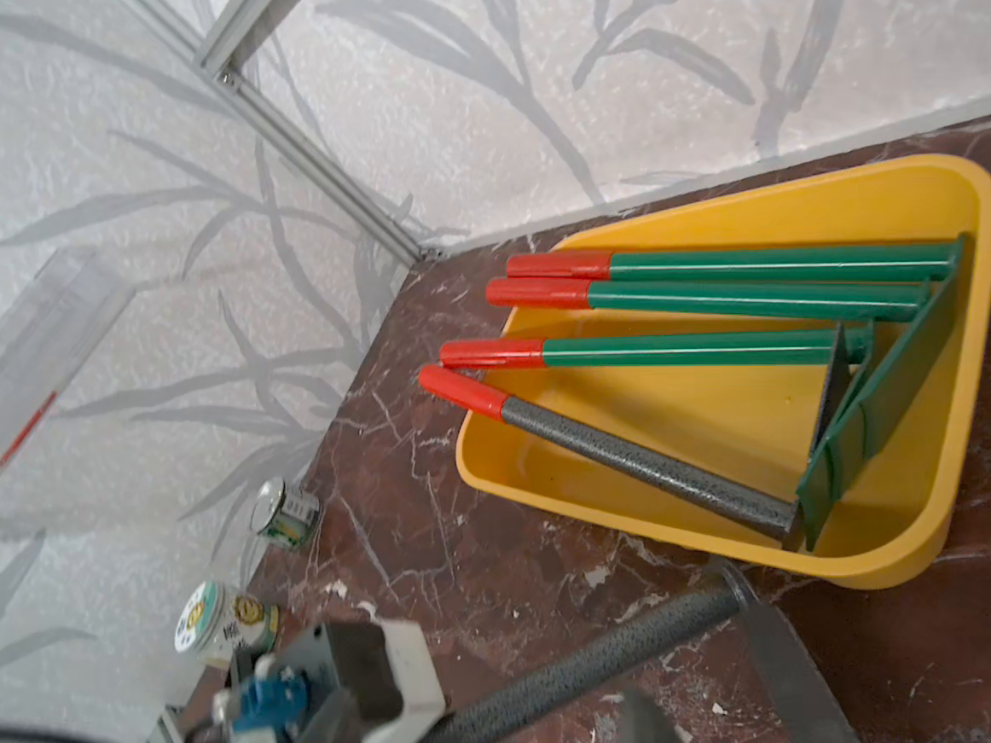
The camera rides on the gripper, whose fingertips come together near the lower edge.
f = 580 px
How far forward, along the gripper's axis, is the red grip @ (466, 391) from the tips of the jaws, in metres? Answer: 0.385 metres
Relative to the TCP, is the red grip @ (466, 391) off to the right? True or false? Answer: false
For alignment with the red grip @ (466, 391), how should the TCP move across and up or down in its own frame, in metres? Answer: 0.020 metres left, then 0.140 metres down
